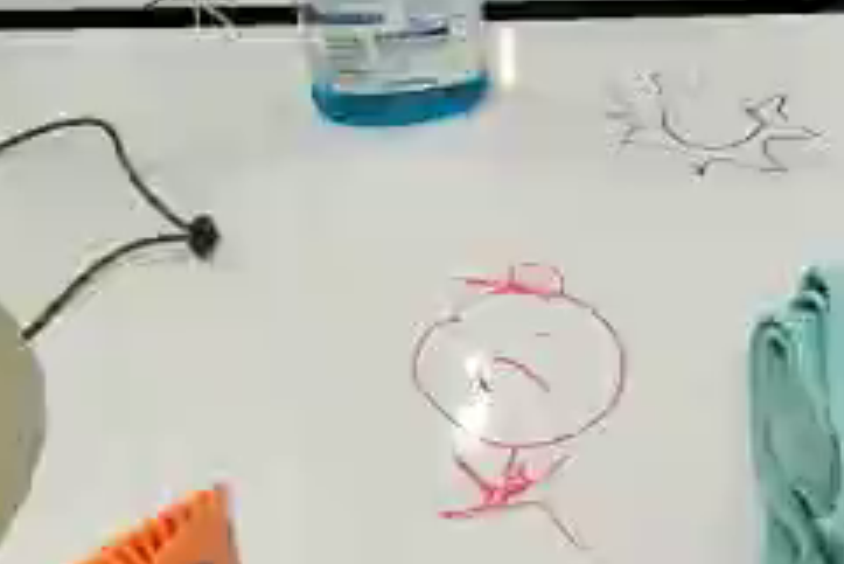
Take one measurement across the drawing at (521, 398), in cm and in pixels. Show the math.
Real size ≈ 8.1 cm
Opposite edges: (412, 374), (604, 416)
Size in the image = sqrt((604 - 412)^2 + (416 - 374)^2) = 197 px
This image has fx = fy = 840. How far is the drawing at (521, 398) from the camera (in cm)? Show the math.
Distance from the camera = focal length * real size / size in the image = 840 * 8.1 / 197 = 34.5 cm
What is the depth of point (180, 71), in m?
0.571
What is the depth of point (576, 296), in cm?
38.4
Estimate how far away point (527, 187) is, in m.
0.459
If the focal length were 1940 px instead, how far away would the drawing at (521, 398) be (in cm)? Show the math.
Distance from the camera = focal length * real size / size in the image = 1940 * 8.1 / 197 = 79.8 cm
